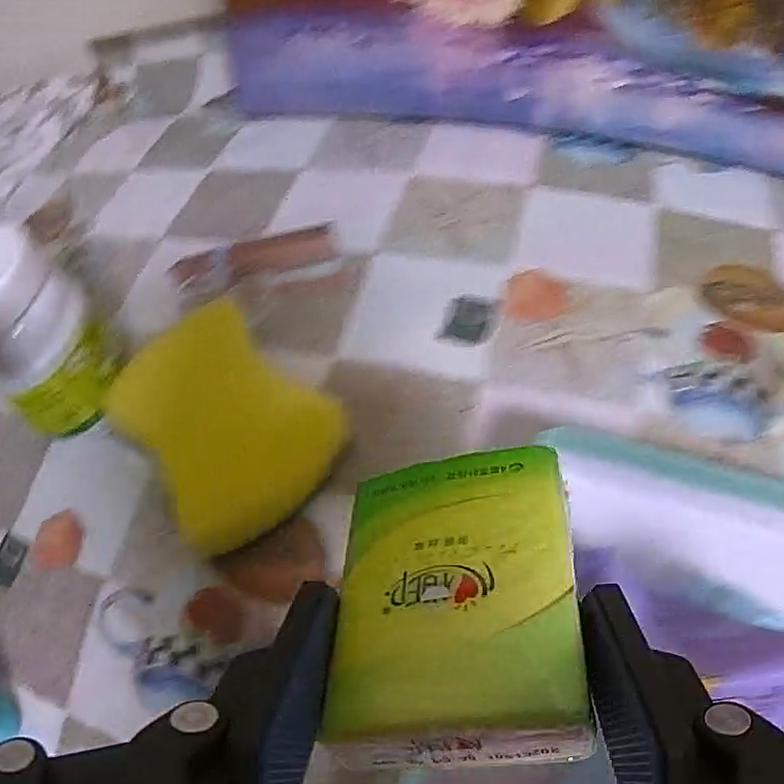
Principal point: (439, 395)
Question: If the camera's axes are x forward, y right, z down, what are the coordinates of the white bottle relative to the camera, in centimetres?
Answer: (18.5, -16.3, -4.8)

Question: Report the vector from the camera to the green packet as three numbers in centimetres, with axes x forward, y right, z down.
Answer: (10.0, 0.1, 3.7)

